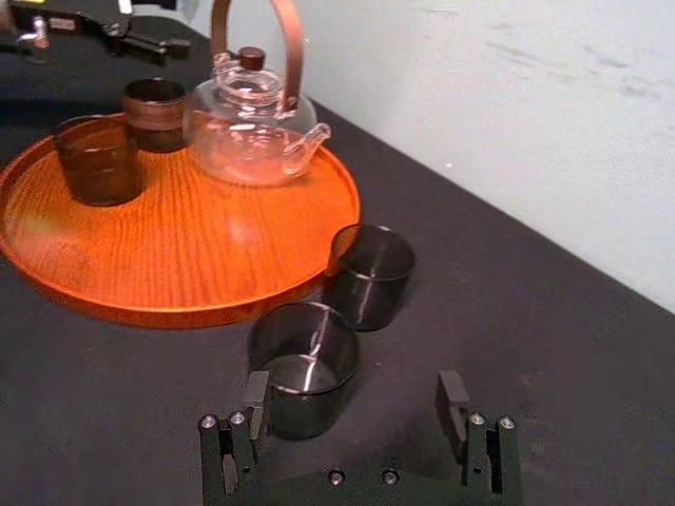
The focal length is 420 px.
(1) What's the z-distance of the desk @ (550, 317) from the camera? No need to be exact.
Solution: 37cm
(2) What's the z-distance of the spot at pixel (421, 224) from the camera? No need to be exact.
Solution: 44cm
(3) What's the z-distance of the spot at pixel (617, 51) from the camera? No need to be exact.
Solution: 37cm
(4) What's the z-distance of the spot at pixel (591, 86) from the camera? No need to be exact.
Solution: 39cm
(5) What's the z-distance of the spot at pixel (203, 274) from the camera? No need to be exact.
Solution: 34cm
(6) What's the z-distance of the spot at pixel (242, 80) from the camera? No need to be exact.
Solution: 41cm
(7) Give me the range from the camera to the spot at pixel (236, 102). No need to be exact.
Solution: 40cm
